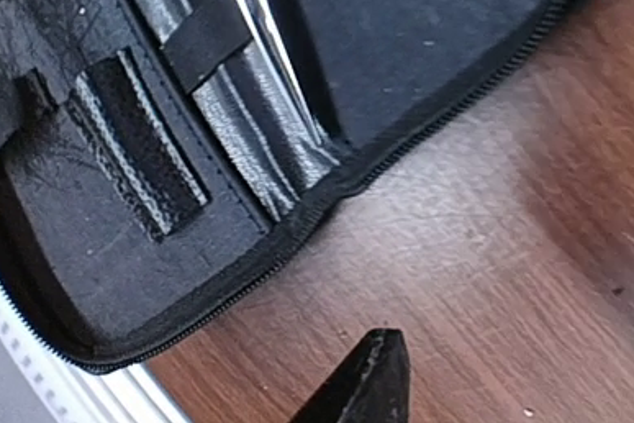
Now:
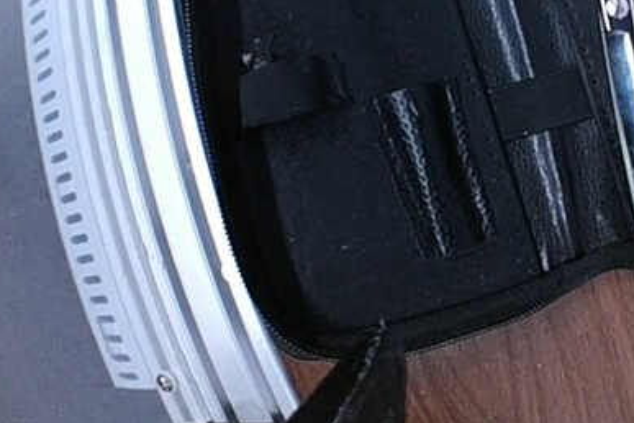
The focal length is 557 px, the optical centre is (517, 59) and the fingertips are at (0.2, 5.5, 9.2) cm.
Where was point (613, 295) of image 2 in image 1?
[360, 231]
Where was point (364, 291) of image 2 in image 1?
[119, 292]
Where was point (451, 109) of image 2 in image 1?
[131, 79]
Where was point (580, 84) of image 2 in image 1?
[231, 4]
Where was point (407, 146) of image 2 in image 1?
[101, 132]
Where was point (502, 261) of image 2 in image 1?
[225, 225]
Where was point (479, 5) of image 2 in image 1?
out of view
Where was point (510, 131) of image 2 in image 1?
[190, 82]
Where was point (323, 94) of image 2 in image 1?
[30, 109]
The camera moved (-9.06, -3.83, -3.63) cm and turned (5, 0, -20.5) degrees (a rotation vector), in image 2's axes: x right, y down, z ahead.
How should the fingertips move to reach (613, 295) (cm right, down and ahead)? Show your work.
In image 1: (360, 231)
Lens distortion: large, but it has little effect on this depth
With the camera's turn undone = (360, 231) rotated by (-5, 0, 20.5) degrees = (295, 216)
Shift in x = 295 − 613 = -318 px
Pixels from centre = 295 − 517 = -222 px
Depth = (focal length × move right − pixels from centre × move ahead) ÷ shift = (557 × (-9.06) − (-222) × (-3.63)) ÷ (-318) = (-5046.42 − 805.86) ÷ (-318) = -5852.28 ÷ (-318) = 18.4 cm
Right of the camera ≈ 3.4 cm
Down from the camera ≈ 8.4 cm
Offset = (right, down, depth) − fingertips = (3.4, 8.4, 18.4) − (0.2, 5.5, 9.2) = (3.2, 2.9, 9.2) cm
Would closing now pinch that exact spot? no
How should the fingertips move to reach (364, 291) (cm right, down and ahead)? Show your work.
In image 1: (119, 292)
Lens distortion: too large to triangulate
Depth ≈ 15.9 cm
Right of the camera ≈ -4.8 cm
Down from the camera ≈ 7.2 cm
Offset = (right, down, depth) − fingertips = (-4.8, 7.2, 15.9) − (0.2, 5.5, 9.2) = (-5.0, 1.7, 6.7) cm
Would closing now pinch that exact spot? no
